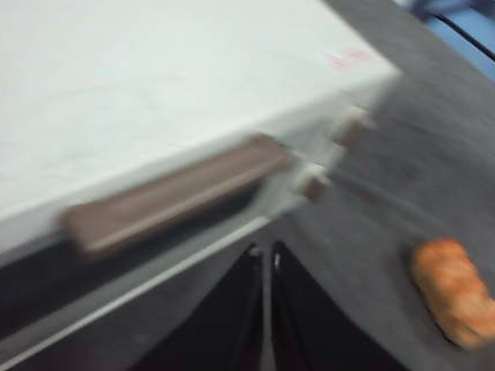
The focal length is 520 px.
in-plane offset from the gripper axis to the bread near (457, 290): 181 millimetres right / 245 millimetres down.
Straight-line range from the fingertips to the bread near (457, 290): 435 millimetres.
